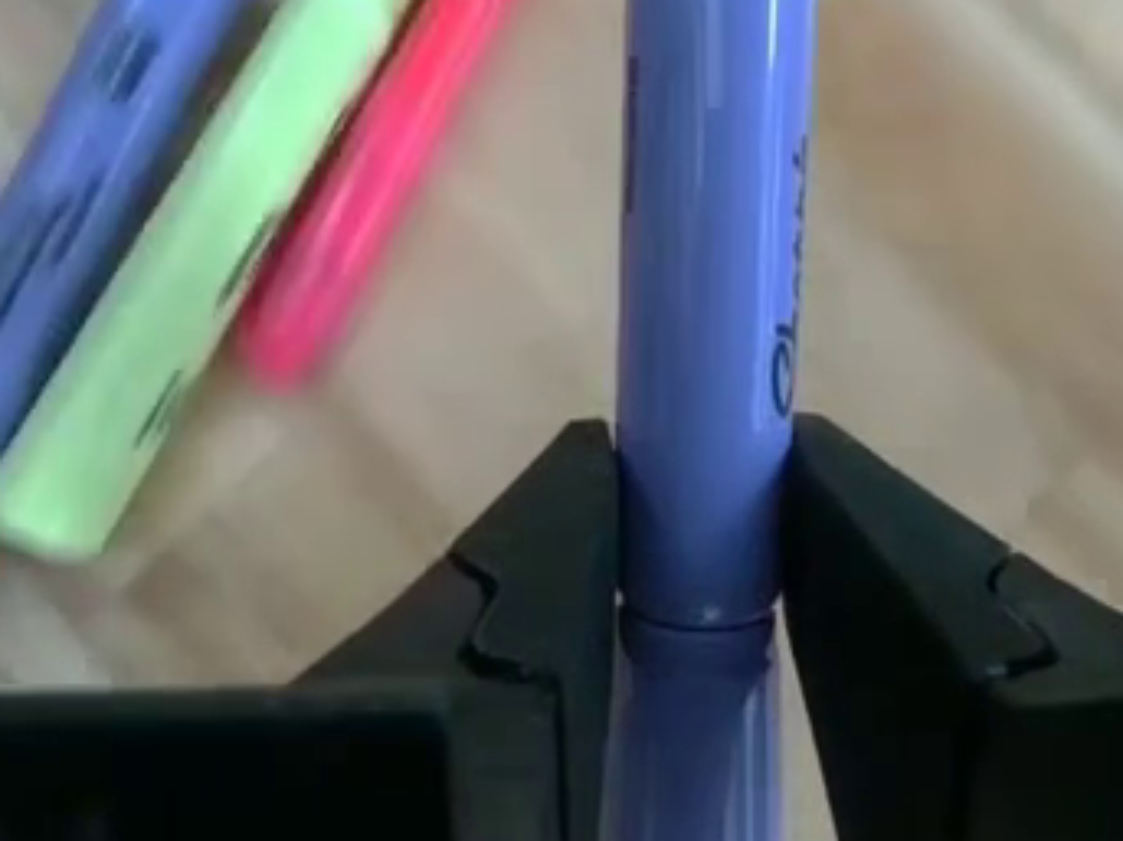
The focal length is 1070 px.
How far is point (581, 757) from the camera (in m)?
0.074
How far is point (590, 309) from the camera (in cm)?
16.7
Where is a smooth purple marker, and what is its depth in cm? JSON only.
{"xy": [705, 116], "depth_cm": 8.9}
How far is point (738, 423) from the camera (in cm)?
9.2
